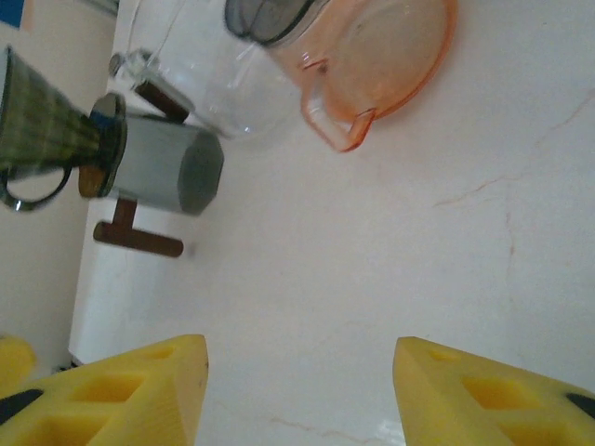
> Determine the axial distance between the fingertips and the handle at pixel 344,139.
That'd be 12 centimetres.
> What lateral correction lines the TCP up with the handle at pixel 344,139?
For the handle at pixel 344,139: 2 centimetres to the right.
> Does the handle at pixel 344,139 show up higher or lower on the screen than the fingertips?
In the photo, the handle at pixel 344,139 appears higher than the fingertips.
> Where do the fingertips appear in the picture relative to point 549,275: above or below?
In the picture, the fingertips are below point 549,275.
